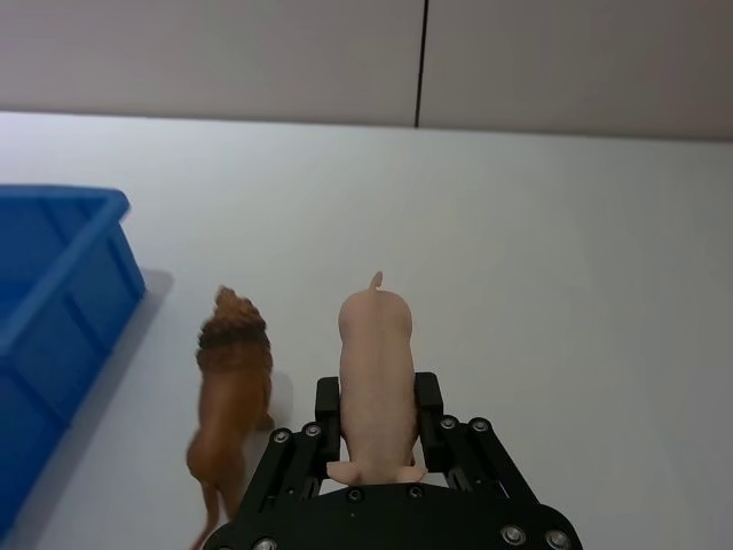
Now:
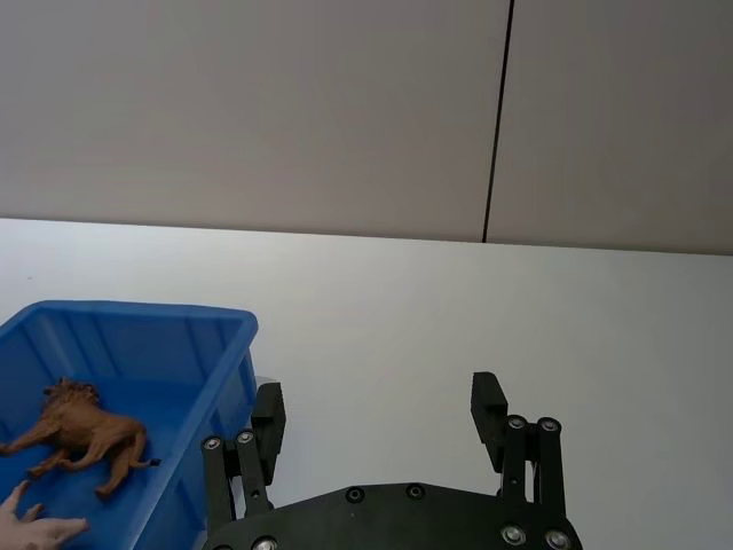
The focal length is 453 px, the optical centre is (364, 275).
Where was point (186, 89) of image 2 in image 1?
out of view
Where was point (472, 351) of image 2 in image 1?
[387, 237]
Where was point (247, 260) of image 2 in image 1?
[147, 149]
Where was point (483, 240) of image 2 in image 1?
[415, 123]
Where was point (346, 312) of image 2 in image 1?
[254, 200]
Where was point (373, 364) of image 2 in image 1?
[278, 253]
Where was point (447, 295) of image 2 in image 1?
[367, 181]
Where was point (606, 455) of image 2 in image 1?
[513, 334]
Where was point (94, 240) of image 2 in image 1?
out of view
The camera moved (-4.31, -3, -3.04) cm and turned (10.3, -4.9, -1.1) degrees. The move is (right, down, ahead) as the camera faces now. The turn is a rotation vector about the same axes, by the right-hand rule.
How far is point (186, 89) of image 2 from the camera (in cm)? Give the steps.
Match in image 1: out of view, so can't triangulate
Estimated depth ≈ 49.6 cm
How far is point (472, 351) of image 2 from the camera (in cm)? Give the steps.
Match in image 1: (387, 237)
Lens distortion: small
Corrected for the turn = (387, 237) rotated by (-10.3, 4.9, 1.1) degrees = (426, 320)
Shift in x = 426 - 472 = -46 px
Pixels from centre = 426 - 364 = 62 px
Depth = (focal length * move right - pixels from centre * move ahead) / shift = (453 * (-4.31) - 62 * (-3.04)) / (-46) = (-1952.43 - (-188.48)) / (-46) = -1763.95 / (-46) = 38.3 cm
